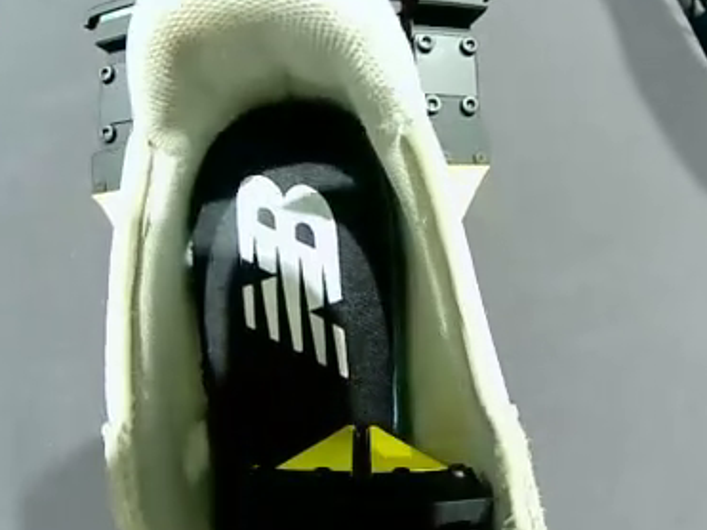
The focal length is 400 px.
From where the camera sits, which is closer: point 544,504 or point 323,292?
point 323,292

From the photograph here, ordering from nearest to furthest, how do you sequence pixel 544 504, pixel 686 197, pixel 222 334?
pixel 222 334 < pixel 544 504 < pixel 686 197

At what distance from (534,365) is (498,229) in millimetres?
63

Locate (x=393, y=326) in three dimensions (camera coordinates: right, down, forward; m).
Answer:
(0.011, 0.016, 0.106)

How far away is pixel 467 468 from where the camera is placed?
0.239 feet

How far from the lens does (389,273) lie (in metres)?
0.107

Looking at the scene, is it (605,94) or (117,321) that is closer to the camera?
(117,321)

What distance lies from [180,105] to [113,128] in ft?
0.181

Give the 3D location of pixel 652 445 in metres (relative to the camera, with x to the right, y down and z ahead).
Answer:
(0.167, 0.100, 0.164)

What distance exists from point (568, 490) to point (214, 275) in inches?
7.32

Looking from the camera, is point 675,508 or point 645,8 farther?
point 645,8

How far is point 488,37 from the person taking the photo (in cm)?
18.7

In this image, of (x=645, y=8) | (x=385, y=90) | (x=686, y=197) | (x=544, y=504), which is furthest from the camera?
(x=645, y=8)

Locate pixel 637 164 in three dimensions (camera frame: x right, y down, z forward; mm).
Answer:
(163, -61, 187)

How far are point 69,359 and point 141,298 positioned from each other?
109mm

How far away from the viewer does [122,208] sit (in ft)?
0.236

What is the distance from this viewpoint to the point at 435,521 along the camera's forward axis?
0.065 metres

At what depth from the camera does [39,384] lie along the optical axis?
13.6 centimetres

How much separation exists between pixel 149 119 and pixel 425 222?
57mm

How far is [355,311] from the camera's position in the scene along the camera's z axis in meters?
0.107

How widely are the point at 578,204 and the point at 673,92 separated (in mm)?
156

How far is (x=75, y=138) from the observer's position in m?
0.154

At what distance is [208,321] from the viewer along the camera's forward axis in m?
0.106
